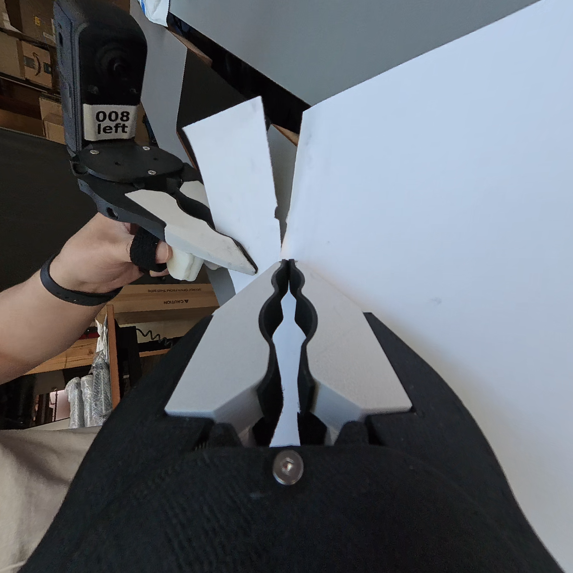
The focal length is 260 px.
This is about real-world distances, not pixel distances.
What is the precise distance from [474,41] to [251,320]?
4.52 inches

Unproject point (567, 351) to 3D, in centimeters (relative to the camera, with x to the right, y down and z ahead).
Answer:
(7.2, 1.7, 6.3)

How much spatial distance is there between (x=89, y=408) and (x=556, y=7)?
1.683 meters

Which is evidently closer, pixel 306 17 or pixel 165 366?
pixel 165 366

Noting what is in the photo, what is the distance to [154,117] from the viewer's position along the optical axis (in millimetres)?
495

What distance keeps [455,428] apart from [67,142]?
299 mm

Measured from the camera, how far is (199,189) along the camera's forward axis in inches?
8.38

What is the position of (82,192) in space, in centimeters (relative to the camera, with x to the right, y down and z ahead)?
(-190.3, -87.5, 245.5)

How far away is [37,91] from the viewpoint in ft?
11.418

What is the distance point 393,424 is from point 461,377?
40mm

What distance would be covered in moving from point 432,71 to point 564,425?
0.379 ft

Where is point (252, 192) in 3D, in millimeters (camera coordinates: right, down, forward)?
(-20, -57, 156)

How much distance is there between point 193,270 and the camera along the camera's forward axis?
20.3 centimetres

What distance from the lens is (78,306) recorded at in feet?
0.906

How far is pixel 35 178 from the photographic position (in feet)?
7.342

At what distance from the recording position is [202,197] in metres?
0.204

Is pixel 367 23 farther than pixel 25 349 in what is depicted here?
No

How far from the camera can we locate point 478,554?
0.039 metres

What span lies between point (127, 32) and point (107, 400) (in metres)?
1.457

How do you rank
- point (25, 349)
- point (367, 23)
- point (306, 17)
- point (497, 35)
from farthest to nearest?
point (25, 349) → point (306, 17) → point (367, 23) → point (497, 35)

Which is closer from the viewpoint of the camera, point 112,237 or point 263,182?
point 263,182

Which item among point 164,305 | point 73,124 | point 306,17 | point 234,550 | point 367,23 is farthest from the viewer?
point 164,305

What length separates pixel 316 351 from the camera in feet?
0.263
